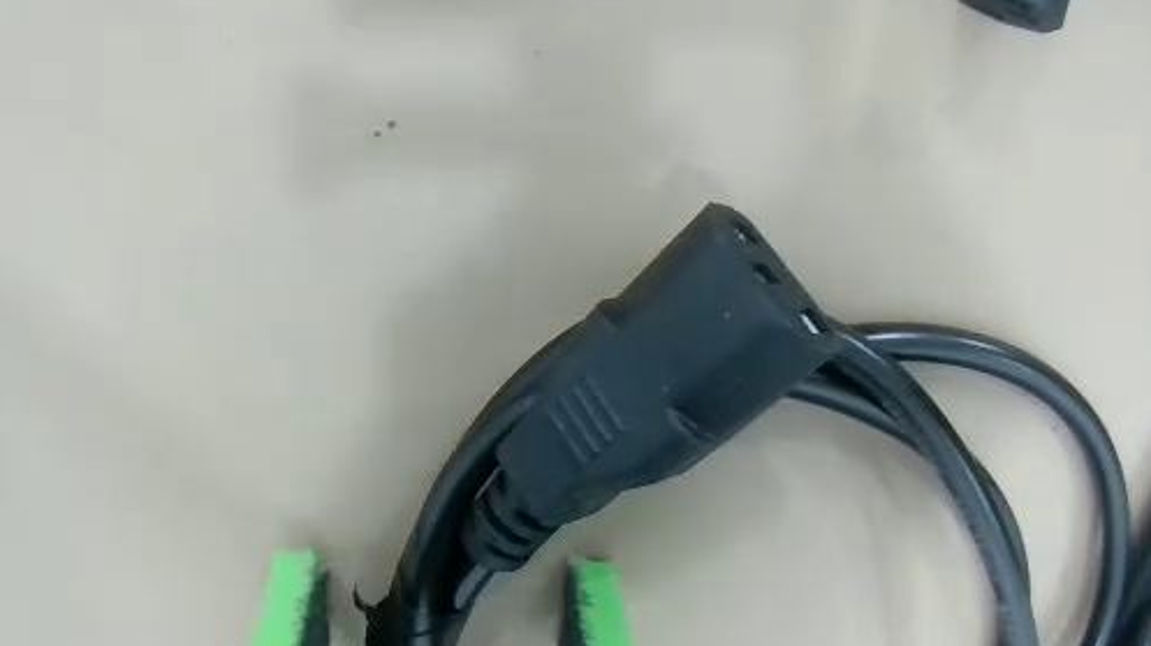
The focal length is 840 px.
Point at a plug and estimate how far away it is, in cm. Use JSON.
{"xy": [714, 329], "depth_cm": 9.5}
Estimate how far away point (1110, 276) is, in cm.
13.1
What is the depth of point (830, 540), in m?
0.150
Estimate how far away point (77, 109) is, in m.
0.121
